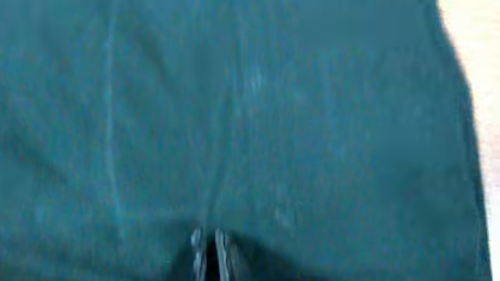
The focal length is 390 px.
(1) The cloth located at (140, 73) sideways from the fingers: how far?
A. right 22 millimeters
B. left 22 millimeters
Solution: B
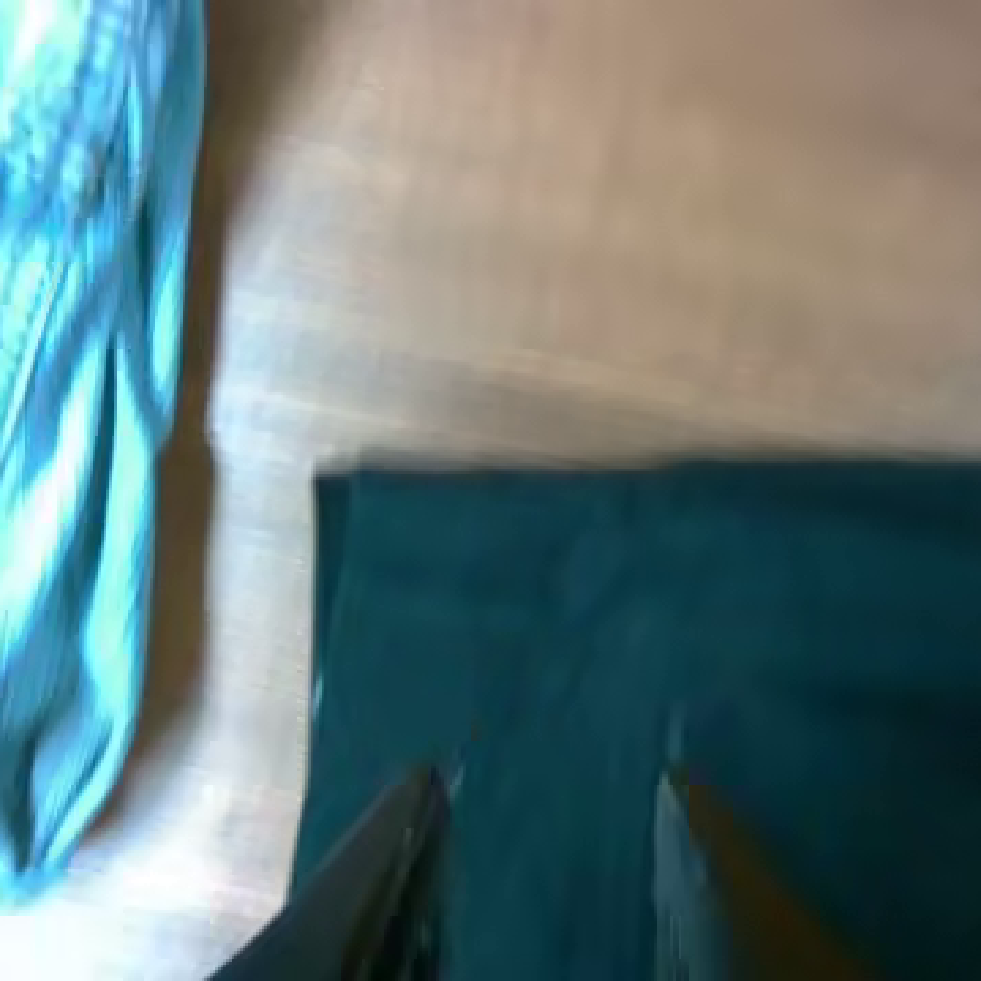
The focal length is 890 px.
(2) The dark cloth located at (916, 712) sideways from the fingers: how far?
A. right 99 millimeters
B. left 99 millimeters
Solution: A
